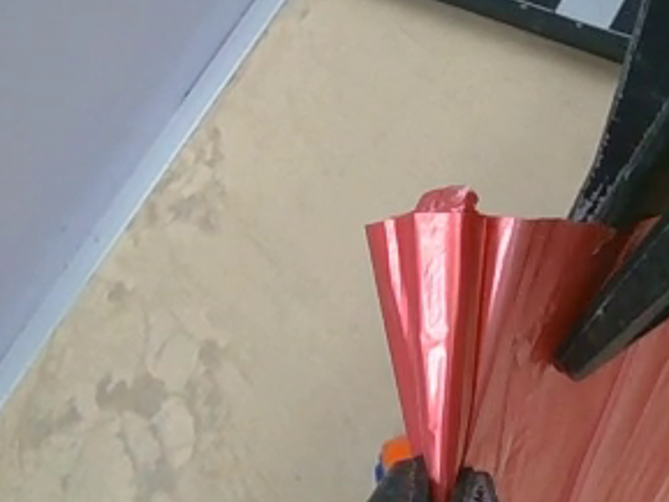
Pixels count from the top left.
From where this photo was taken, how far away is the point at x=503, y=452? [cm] Roughly 15.8 centimetres.
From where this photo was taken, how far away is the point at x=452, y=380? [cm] Roughly 13.2 centimetres.
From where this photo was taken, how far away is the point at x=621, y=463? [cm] Roughly 20.6 centimetres.
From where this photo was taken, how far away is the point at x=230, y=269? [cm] Roughly 58.0 centimetres.
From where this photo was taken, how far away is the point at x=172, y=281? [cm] Roughly 59.3 centimetres.
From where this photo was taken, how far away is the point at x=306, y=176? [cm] Roughly 58.7 centimetres.
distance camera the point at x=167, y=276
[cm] Roughly 59.5 centimetres.
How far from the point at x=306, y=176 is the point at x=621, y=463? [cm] Roughly 40.2 centimetres.
